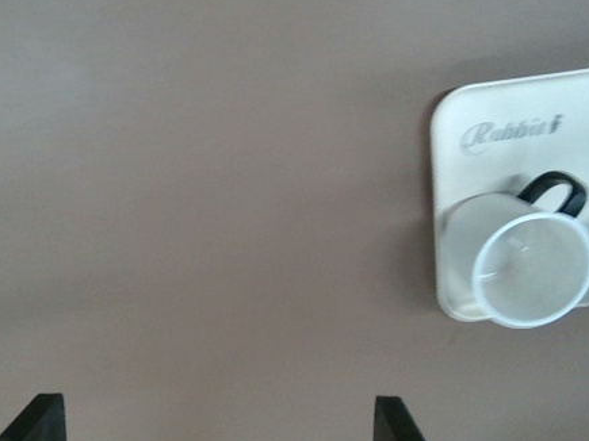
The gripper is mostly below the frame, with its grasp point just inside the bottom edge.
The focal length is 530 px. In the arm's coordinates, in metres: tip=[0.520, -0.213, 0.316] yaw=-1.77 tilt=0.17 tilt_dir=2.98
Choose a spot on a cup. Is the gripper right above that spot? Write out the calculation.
Cup: pixel (523, 261)
Spot straight below the gripper: (237, 204)
Gap right in the picture ~ 0.267 m
Gap up in the picture ~ -0.060 m
Picture right, in the arm's axes = (cos(yaw), sin(yaw)) = (cos(-1.77), sin(-1.77)) = (-0.198, -0.980)
Picture up, in the arm's axes = (-sin(yaw), cos(yaw)) = (0.980, -0.198)
Move = gap right * picture right + gap up * picture up = 0.267 * (-0.198, -0.980) + (-0.060) * (0.980, -0.198) = (-0.112, -0.250) m
Target = tip + move = (0.520, -0.213) + (-0.112, -0.250) = (0.408, -0.463) m
Length of the move = sqrt((-0.112)**2 + (-0.250)**2) = 0.274 m
Lined up (within 0.02 m)? 0.274 >= 0.02, so no
